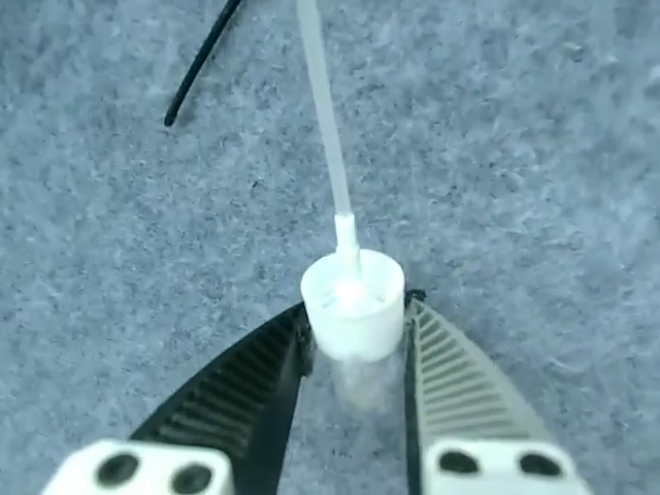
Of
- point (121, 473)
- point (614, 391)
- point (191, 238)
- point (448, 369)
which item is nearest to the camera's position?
point (121, 473)

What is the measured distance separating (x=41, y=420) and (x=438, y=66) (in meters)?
0.220

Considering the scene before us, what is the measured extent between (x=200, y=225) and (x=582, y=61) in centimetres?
11.2

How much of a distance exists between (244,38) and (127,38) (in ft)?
0.119

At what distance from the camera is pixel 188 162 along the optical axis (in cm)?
14.2

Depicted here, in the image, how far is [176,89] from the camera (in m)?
0.134

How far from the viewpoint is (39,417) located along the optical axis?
209 mm

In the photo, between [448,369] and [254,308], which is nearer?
[448,369]

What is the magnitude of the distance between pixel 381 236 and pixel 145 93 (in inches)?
3.17

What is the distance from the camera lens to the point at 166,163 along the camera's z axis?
144mm

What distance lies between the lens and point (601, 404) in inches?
5.13

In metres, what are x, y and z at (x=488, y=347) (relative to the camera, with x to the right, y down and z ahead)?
(0.046, 0.028, 0.133)

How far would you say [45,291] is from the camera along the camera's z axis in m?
0.180

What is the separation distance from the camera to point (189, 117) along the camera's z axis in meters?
0.136

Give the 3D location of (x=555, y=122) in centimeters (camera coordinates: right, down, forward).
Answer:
(5.4, -2.9, 11.0)

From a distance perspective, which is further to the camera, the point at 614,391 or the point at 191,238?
the point at 191,238

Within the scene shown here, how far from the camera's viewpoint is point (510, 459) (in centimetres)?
7.4

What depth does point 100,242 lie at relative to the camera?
0.536 feet

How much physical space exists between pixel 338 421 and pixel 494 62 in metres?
0.120

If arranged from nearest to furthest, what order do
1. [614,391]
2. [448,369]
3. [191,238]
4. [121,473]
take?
1. [121,473]
2. [448,369]
3. [614,391]
4. [191,238]

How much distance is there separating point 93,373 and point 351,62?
15.8 centimetres

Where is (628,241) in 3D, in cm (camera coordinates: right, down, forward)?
(7.4, -0.1, 11.4)
